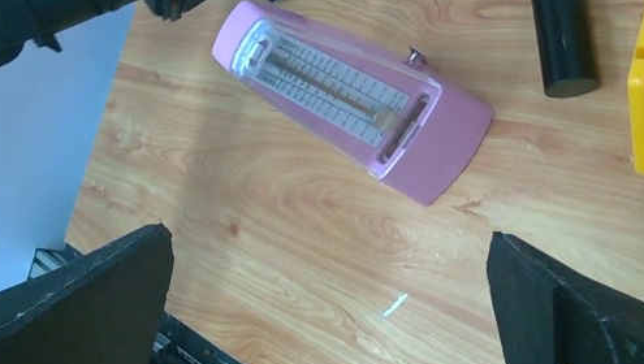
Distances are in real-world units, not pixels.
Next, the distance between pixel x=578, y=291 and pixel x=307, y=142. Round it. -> around 45 cm
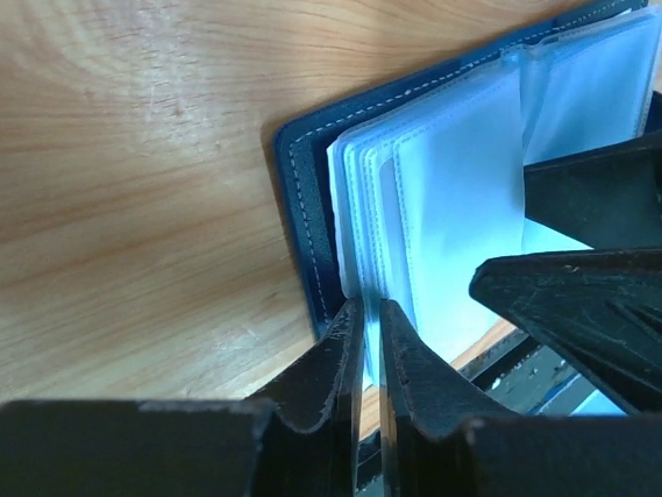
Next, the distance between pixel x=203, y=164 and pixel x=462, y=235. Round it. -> around 8 cm
